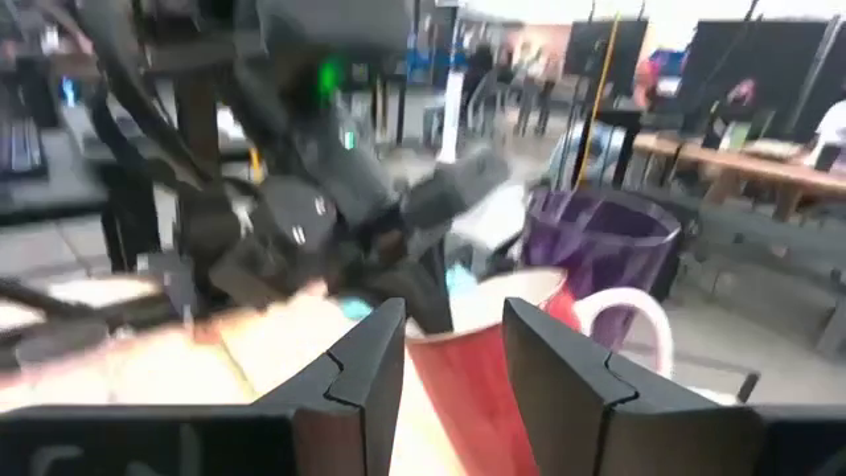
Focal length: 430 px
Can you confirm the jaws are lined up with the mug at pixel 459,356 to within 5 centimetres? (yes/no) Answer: no
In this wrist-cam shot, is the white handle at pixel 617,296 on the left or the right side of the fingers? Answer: right
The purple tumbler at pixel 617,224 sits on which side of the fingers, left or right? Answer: right
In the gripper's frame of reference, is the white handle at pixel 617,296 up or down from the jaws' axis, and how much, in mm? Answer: down by 56 millimetres
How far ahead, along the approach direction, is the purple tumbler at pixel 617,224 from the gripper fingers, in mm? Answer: approx. 191 millimetres
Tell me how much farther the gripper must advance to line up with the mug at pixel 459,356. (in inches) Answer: approx. 2.9 inches
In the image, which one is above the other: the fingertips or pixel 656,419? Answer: the fingertips
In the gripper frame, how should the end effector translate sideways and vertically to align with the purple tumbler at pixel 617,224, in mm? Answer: right by 129 millimetres and down by 39 millimetres
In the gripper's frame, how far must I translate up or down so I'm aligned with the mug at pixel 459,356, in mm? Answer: down by 66 millimetres
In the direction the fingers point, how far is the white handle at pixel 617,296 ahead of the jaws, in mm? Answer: approx. 115 millimetres
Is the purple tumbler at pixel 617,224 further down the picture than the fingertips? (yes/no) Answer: no
